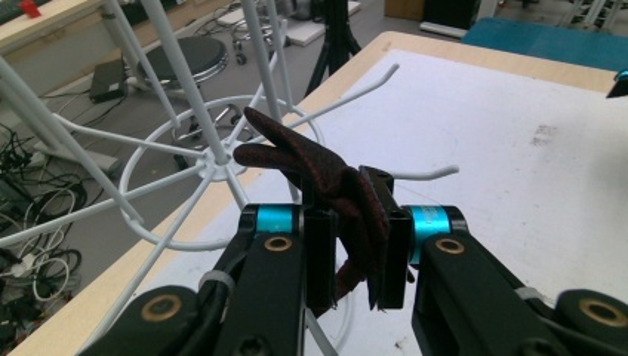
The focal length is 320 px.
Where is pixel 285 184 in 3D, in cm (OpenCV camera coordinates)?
(-3.8, 0.8, 41.7)

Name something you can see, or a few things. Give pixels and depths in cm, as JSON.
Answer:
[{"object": "cloth", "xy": [333, 184], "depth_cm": 9.2}]

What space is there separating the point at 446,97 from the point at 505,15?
212.7cm

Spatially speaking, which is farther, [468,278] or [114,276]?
[114,276]

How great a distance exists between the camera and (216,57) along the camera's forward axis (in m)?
1.094

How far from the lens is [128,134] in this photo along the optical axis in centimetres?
161.2

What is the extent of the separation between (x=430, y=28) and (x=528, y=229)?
201.2 cm

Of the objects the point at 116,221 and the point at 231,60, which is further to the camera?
the point at 231,60

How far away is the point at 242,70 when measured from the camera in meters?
1.932

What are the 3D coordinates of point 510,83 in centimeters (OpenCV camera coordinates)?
(31.9, -15.3, 51.9)

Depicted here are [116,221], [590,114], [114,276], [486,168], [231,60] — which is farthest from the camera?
[231,60]

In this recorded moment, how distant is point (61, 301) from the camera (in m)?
1.052

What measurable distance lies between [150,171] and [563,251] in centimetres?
147.3

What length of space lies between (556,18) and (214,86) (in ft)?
7.077

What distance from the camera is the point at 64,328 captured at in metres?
0.327

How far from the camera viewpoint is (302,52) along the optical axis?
6.722ft

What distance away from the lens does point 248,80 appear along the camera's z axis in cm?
185.0

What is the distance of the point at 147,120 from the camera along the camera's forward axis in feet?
5.476
